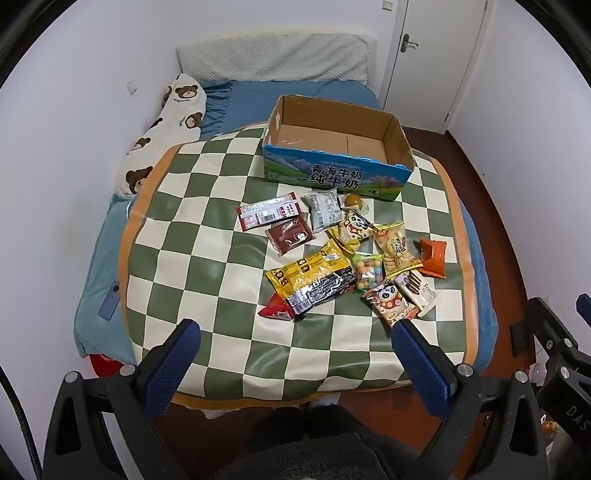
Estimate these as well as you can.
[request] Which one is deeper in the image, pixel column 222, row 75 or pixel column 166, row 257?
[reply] pixel column 222, row 75
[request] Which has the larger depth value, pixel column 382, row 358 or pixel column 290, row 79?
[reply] pixel column 290, row 79
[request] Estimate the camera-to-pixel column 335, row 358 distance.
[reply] 15.8 inches
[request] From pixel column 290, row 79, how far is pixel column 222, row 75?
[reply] 20.4 inches
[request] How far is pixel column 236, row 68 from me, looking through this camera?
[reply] 53.9 inches
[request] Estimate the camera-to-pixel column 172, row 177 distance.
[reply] 21.3 inches
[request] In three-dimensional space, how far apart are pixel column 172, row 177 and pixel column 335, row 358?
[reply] 22.6 inches
